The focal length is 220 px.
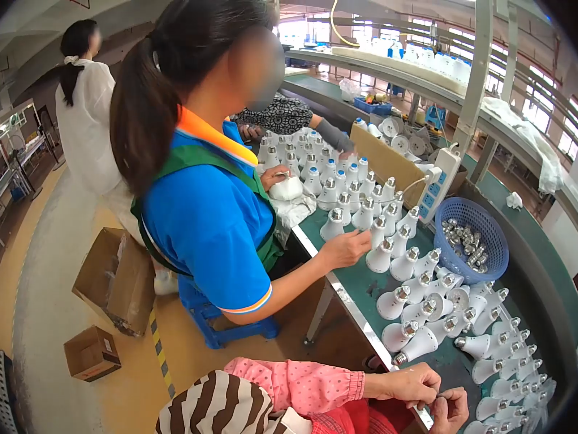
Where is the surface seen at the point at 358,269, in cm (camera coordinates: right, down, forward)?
(16.7, 12.3, 50.2)

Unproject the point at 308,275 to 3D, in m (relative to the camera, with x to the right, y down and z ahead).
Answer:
(0.040, 0.119, 0.439)

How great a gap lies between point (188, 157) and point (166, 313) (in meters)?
1.25

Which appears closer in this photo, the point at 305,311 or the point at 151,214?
the point at 151,214

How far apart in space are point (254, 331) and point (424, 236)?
2.674 feet

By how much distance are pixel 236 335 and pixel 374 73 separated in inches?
47.54

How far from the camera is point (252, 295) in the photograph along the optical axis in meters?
0.34

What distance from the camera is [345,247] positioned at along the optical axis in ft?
1.46

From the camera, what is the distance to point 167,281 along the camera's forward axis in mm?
1104

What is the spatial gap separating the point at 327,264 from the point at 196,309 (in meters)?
0.51

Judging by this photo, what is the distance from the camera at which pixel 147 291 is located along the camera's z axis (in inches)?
44.19

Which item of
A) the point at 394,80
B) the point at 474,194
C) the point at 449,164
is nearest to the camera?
the point at 449,164

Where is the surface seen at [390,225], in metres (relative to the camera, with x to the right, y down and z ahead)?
(0.279, 0.021, 0.564)

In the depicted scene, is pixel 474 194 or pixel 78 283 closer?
pixel 474 194

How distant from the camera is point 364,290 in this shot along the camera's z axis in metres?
0.46

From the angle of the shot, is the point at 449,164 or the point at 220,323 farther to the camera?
the point at 220,323

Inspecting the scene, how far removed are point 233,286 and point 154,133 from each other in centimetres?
23.9

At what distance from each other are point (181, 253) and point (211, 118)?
20.1 centimetres

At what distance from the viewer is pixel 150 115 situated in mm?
181

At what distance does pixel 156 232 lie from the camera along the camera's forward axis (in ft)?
0.92

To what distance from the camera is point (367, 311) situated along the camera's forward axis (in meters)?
0.43

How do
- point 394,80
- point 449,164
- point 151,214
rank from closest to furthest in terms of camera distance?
1. point 151,214
2. point 449,164
3. point 394,80

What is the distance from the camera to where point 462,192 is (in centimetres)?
67.9
